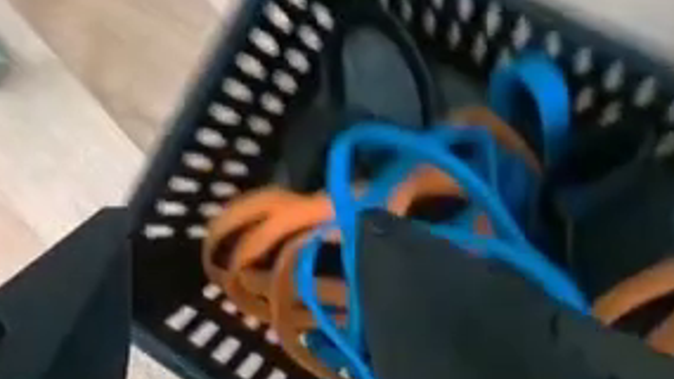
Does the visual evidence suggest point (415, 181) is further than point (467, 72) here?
No

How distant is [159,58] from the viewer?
231mm

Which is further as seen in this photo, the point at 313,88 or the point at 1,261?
the point at 1,261

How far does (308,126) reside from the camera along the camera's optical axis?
8.61 inches

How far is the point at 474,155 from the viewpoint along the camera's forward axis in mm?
189

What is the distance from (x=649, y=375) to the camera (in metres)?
0.071

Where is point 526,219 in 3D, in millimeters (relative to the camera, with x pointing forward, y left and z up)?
(190, -42, -6)

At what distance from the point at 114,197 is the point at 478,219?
113mm

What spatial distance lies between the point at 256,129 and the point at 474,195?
2.53 inches

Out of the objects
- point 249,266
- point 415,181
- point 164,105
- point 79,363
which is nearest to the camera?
point 79,363

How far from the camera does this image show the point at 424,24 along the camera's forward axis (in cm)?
20.6

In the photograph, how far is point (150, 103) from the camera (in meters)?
0.232

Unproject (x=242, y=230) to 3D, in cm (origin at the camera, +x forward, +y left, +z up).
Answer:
(19.7, 2.5, -1.0)

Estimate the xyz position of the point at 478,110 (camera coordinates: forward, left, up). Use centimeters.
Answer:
(19.6, -3.3, 2.0)

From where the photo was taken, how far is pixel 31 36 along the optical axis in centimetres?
23.6

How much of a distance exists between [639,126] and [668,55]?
0.124 ft

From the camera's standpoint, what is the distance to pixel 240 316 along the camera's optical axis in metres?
0.209

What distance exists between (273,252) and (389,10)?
0.071 m

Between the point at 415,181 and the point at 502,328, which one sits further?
the point at 415,181

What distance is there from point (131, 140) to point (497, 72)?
0.111 meters

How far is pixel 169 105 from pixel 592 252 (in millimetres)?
122

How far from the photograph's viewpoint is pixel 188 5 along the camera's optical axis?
0.229 metres

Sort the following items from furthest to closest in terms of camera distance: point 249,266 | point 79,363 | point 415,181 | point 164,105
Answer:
1. point 164,105
2. point 249,266
3. point 415,181
4. point 79,363
